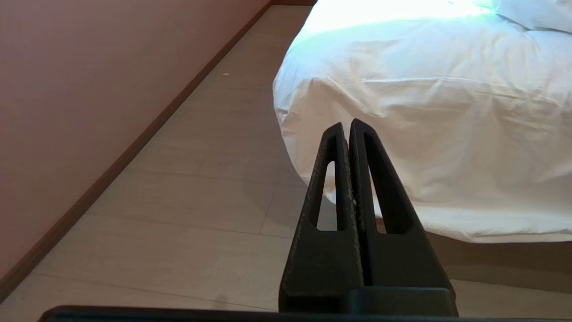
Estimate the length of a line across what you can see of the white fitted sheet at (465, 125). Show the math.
Actual size ≈ 37.4 cm
Endpoints: (434, 232), (498, 16)
Size in pixels = sqrt((498 - 434)^2 + (232 - 16)^2) = 225 px
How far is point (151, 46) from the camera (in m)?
1.16
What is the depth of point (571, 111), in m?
0.43
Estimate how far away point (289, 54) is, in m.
0.52
